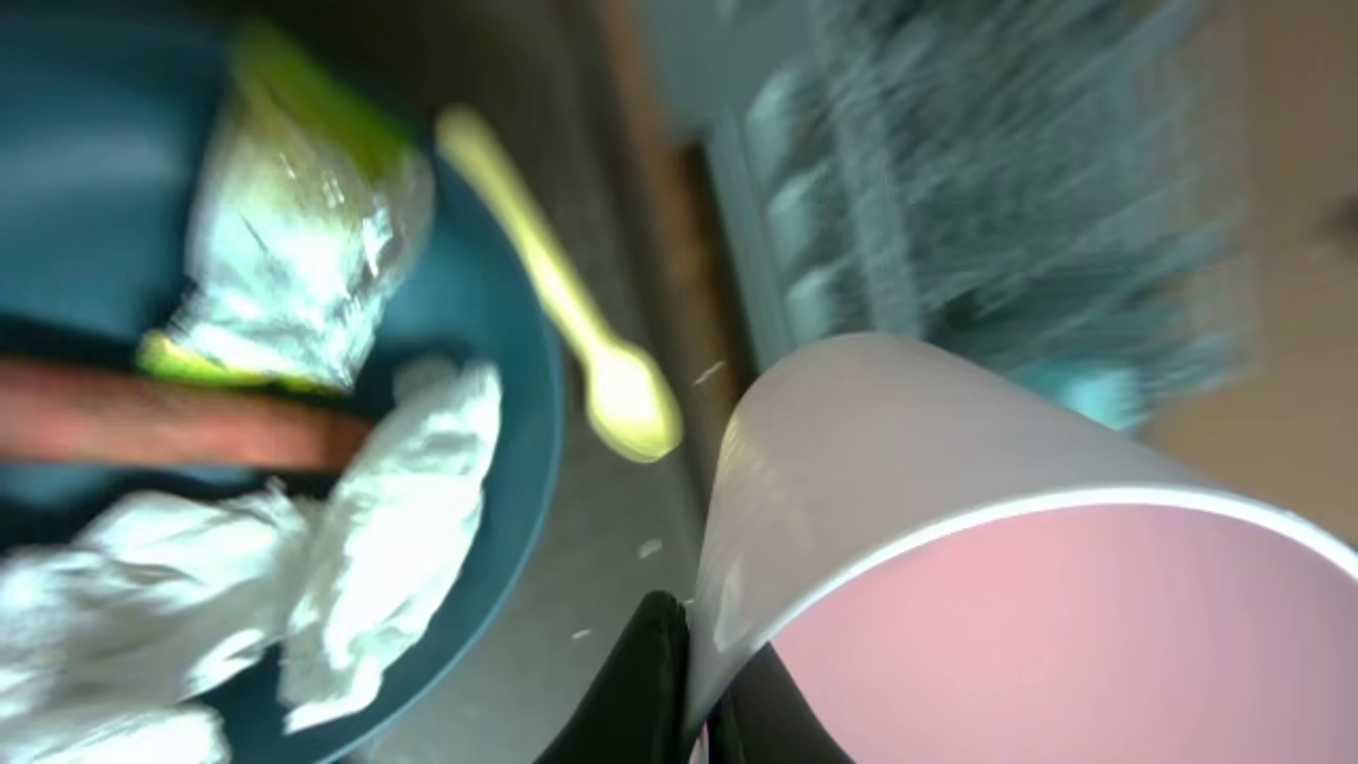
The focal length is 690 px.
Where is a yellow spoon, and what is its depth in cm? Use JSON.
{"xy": [633, 410], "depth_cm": 30.5}
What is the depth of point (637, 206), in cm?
31.2
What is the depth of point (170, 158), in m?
0.19
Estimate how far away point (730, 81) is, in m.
0.29
